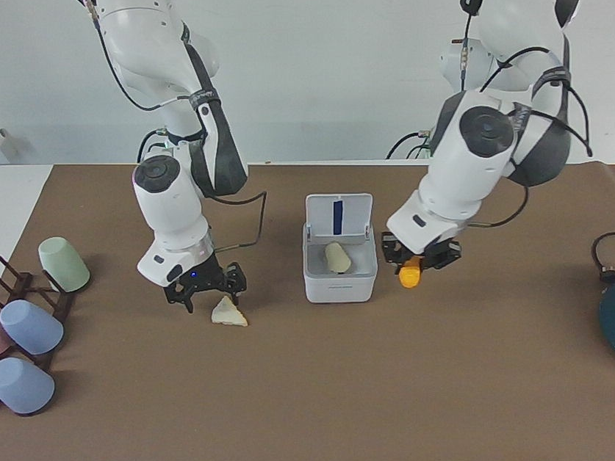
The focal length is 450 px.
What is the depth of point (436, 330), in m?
0.96
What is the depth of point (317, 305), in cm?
98.6
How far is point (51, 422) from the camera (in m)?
0.83
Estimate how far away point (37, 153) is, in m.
1.97
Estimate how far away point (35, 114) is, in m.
1.82
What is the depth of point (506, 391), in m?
0.88
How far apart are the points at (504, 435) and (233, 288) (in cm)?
58.2
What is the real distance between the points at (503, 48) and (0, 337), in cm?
104.1
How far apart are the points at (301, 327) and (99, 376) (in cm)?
40.8
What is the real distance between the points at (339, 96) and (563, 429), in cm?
142.2
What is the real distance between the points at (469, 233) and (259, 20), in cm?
104.6
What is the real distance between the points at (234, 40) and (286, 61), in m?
0.20
